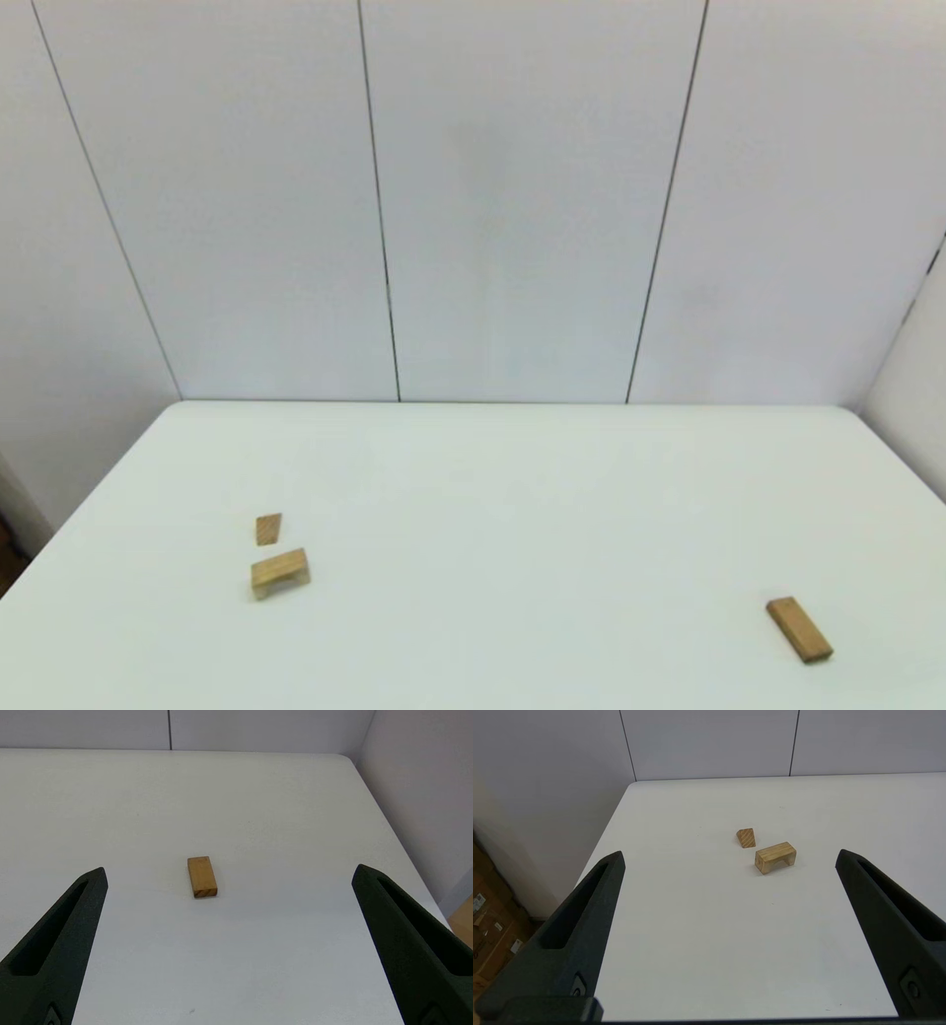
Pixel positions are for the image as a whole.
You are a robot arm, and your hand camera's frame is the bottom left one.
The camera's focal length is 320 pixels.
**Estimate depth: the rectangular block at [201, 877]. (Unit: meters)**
roughly 0.399 m

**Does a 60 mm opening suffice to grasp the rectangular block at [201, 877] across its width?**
yep

